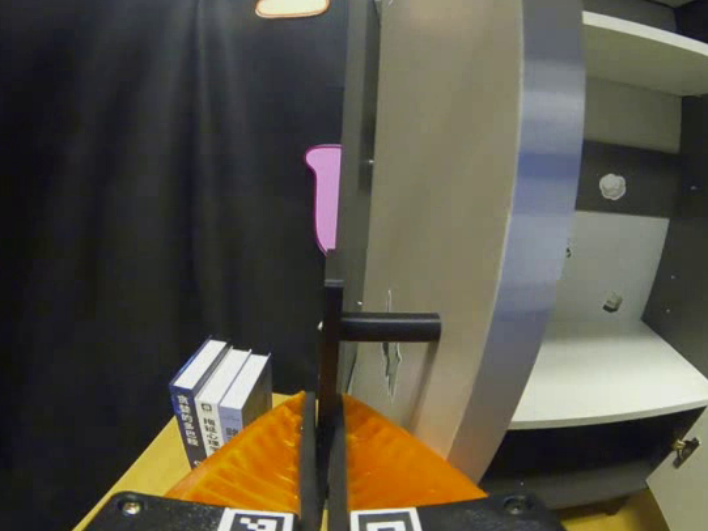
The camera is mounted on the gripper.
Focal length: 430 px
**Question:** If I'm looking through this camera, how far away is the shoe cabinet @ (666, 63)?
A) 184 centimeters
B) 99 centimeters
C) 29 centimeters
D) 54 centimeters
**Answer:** C)

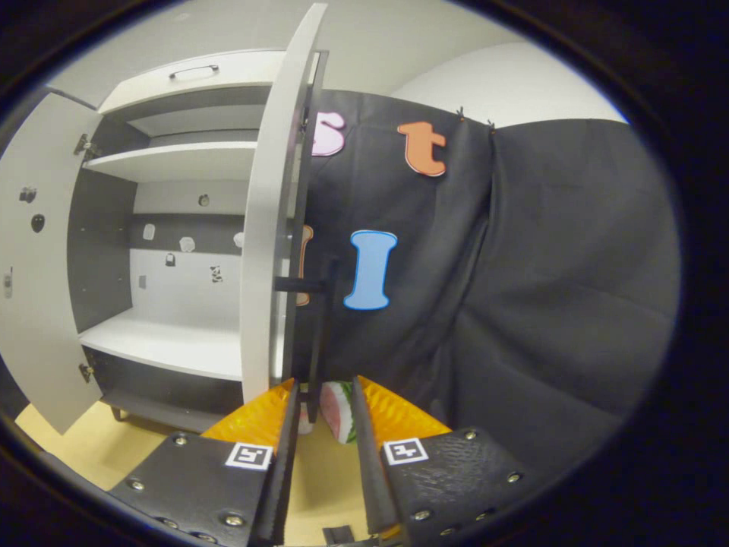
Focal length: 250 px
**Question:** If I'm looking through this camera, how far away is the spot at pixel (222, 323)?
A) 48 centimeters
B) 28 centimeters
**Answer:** A)

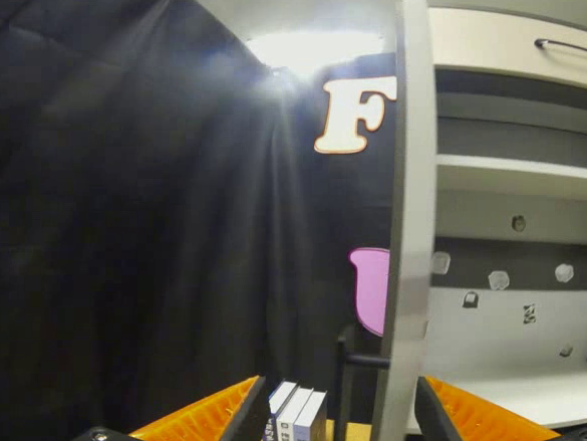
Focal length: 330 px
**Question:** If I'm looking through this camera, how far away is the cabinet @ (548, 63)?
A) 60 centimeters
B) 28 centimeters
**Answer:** B)

